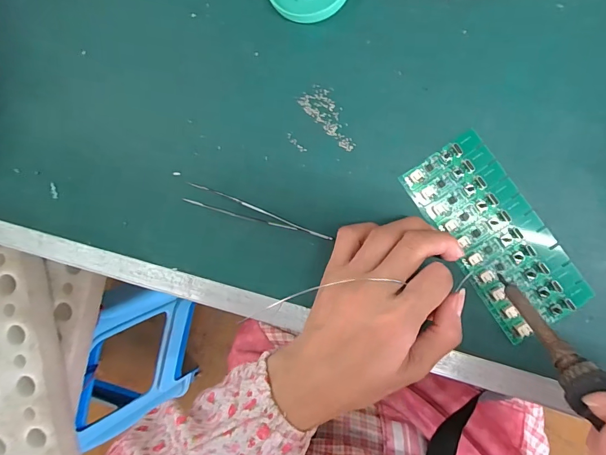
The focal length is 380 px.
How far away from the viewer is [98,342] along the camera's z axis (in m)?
0.688

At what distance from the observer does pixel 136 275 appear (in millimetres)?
308

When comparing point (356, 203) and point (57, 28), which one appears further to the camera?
point (57, 28)

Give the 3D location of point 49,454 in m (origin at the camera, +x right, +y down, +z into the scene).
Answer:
(-0.329, 0.294, 0.523)

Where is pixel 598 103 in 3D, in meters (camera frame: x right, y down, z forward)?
(0.203, -0.085, 0.245)

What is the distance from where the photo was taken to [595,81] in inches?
9.65

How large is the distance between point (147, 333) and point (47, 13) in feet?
3.409

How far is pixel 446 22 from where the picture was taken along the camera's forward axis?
0.260 m

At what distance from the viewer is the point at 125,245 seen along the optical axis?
313 mm

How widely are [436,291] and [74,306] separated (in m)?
0.516

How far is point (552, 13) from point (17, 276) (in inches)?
25.77

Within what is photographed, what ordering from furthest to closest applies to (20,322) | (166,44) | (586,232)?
1. (20,322)
2. (166,44)
3. (586,232)

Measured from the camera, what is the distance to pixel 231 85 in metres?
0.292

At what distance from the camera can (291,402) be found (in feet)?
0.801

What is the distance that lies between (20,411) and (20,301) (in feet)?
0.472

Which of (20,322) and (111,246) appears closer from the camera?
(111,246)

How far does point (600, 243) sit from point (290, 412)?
23.4cm

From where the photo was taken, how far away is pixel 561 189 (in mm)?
251

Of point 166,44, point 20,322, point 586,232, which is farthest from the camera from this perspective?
point 20,322

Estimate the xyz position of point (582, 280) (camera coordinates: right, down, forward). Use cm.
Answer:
(18.9, 3.5, 24.9)

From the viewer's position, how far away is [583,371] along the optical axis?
0.176m

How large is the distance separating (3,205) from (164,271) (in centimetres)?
15.6
